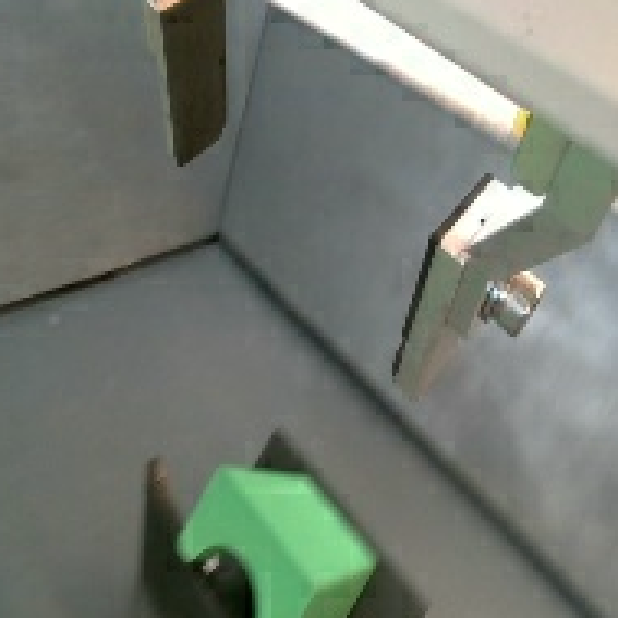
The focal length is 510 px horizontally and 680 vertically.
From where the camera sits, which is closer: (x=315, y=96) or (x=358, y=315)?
(x=358, y=315)

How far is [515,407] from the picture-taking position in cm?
39.8

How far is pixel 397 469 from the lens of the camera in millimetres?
395

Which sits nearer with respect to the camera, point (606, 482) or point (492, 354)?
point (606, 482)

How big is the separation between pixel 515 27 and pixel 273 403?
1.144ft

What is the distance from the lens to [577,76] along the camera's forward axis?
0.066 m

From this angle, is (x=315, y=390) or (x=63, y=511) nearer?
(x=63, y=511)

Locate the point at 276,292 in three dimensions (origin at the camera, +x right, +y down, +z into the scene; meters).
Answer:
(-0.032, -0.011, 0.486)

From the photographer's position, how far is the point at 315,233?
0.491 m

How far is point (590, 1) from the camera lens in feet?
0.207

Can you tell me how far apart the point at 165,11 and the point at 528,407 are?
0.350 metres

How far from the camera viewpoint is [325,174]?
19.97 inches

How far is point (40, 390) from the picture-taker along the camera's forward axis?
0.344 meters

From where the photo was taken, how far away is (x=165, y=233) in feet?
1.579

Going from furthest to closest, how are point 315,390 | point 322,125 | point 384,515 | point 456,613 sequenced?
point 322,125 → point 315,390 → point 384,515 → point 456,613

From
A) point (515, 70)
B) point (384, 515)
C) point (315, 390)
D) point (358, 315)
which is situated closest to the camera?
point (515, 70)

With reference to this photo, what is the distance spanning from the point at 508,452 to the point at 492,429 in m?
0.017

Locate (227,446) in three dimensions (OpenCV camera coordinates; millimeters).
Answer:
(-59, 74, 361)

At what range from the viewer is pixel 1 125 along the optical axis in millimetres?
387

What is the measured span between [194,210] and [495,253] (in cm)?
43.7

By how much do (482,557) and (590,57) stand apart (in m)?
0.345

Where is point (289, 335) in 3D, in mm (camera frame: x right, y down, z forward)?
(-18, 18, 465)

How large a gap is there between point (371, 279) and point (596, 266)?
173mm
